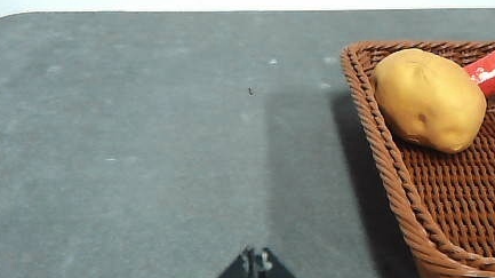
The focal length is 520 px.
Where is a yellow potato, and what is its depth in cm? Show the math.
Position in the image: (432, 103)
Endpoints: (375, 82), (482, 118)
Apparent size = √((482 − 375)² + (118 − 82)²) = 113 px
Actual size ≈ 7.9 cm
Distance from the camera = focal length × actual size ÷ apparent size = 520 × 7.9 ÷ 113 = 36.4 cm
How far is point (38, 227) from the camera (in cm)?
32.8
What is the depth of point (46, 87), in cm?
50.6
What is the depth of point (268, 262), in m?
0.120
